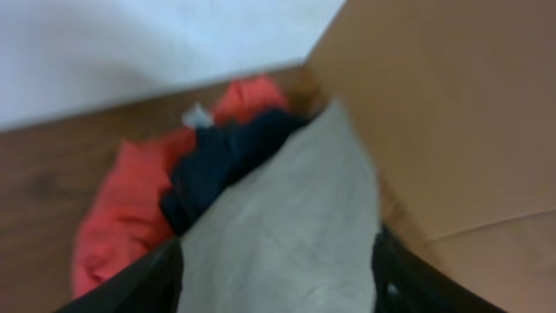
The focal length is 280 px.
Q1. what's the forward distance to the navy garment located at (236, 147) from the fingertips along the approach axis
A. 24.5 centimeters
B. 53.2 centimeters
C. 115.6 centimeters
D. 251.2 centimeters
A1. A. 24.5 centimeters

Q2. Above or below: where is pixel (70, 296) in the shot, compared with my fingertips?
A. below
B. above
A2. A. below

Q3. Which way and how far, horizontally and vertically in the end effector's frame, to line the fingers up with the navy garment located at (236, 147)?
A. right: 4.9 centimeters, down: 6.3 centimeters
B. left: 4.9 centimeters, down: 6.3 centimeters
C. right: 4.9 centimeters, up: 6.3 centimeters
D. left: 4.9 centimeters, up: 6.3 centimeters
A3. B. left: 4.9 centimeters, down: 6.3 centimeters

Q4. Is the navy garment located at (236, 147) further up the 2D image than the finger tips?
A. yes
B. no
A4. A. yes

